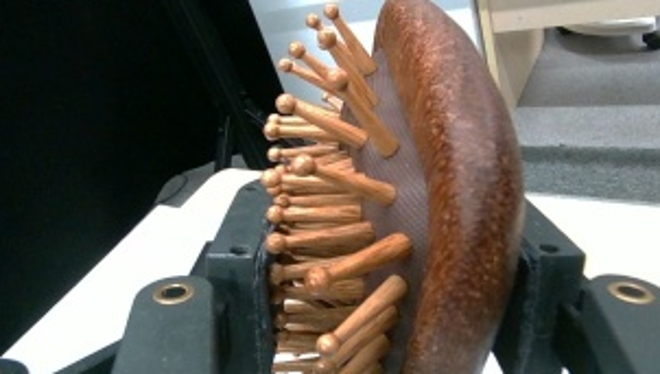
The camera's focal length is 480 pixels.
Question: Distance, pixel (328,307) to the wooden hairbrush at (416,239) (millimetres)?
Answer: Approximately 23 millimetres.

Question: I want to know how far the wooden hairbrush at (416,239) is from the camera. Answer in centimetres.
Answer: Approximately 8.0 centimetres.

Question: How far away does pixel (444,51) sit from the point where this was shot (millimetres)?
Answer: Approximately 80 millimetres.

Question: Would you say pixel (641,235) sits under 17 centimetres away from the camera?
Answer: No.

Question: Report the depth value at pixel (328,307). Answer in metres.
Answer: Approximately 0.091 metres.

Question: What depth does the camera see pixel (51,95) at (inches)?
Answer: Approximately 47.9 inches.

